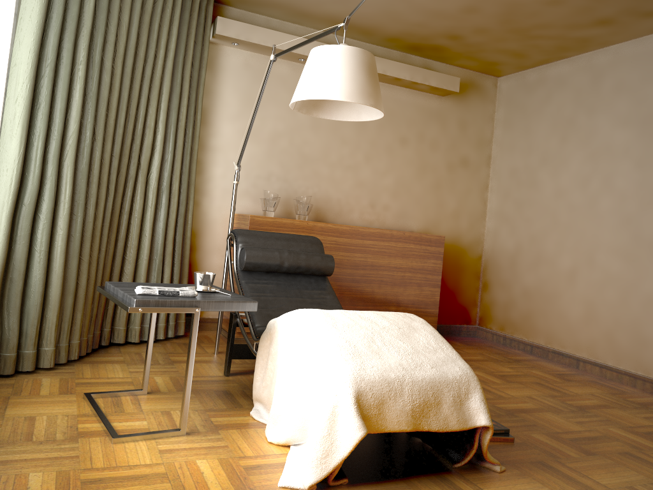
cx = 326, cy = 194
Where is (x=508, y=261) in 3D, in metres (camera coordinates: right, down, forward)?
(1.63, 0.60, 5.03)

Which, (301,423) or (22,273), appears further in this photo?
(22,273)

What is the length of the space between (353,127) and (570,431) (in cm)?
283

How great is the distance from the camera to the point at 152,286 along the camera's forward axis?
2363 millimetres

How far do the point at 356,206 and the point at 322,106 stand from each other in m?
2.02

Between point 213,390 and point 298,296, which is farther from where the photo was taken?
point 298,296

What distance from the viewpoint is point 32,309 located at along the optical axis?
9.00 ft

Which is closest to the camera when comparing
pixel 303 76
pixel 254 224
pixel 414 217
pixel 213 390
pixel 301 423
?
pixel 301 423

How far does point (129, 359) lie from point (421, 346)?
182 cm

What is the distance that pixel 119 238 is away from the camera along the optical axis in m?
3.42

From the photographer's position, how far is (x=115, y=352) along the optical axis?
10.9 ft

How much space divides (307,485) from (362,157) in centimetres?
327

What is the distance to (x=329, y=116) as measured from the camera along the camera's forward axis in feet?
9.44

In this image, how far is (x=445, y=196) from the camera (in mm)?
5167

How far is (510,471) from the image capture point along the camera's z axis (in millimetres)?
2170

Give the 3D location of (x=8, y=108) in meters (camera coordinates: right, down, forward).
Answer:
(-1.48, -0.40, 2.62)

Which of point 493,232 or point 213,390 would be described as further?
point 493,232

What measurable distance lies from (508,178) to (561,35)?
4.63 ft

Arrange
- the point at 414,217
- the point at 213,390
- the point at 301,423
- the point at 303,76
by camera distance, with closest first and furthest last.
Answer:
the point at 301,423 < the point at 303,76 < the point at 213,390 < the point at 414,217

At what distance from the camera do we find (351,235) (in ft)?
14.0

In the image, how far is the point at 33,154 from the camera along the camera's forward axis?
2703 millimetres

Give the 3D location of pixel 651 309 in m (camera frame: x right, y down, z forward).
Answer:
(2.18, 0.77, 3.79)

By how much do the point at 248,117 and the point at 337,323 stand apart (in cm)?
252
